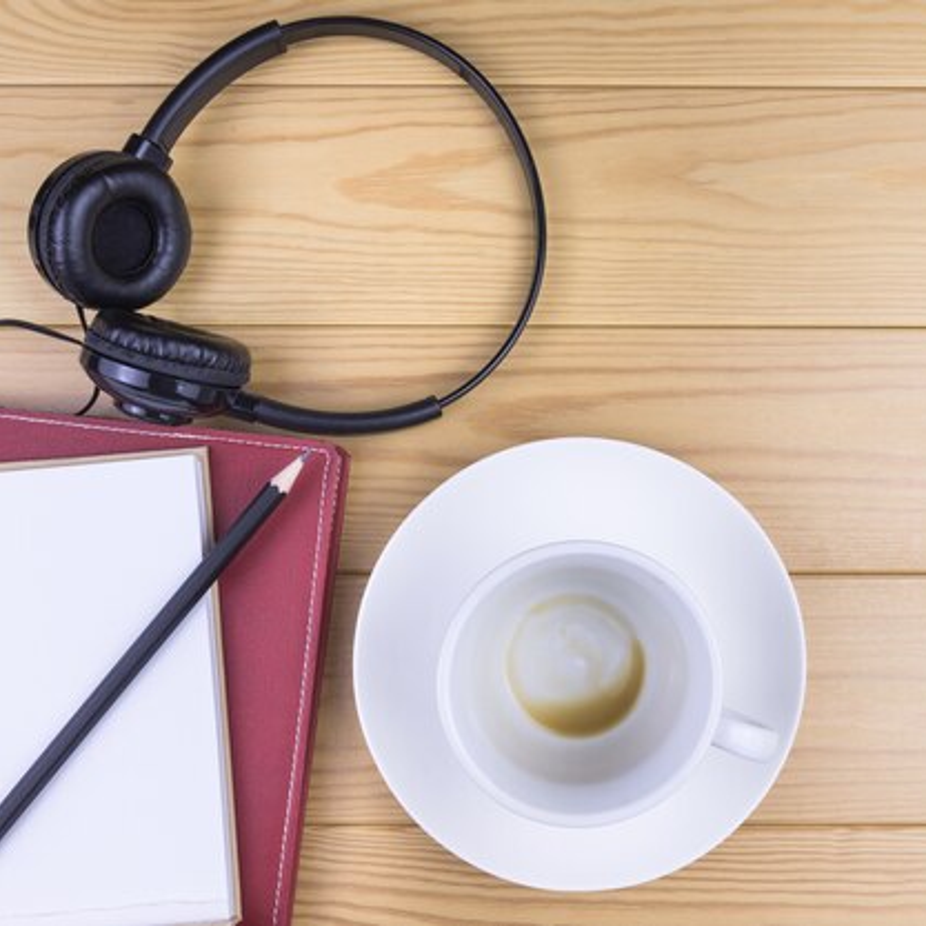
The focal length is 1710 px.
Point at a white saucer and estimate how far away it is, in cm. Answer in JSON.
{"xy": [516, 527], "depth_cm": 56.2}
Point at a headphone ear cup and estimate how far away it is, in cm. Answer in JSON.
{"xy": [163, 367], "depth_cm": 54.2}
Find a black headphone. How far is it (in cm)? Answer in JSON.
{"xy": [147, 252], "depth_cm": 56.9}
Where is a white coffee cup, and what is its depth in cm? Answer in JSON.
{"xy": [585, 665], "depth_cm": 55.8}
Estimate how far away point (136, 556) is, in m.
0.57
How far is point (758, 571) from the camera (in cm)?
56.2
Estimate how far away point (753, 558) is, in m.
0.56
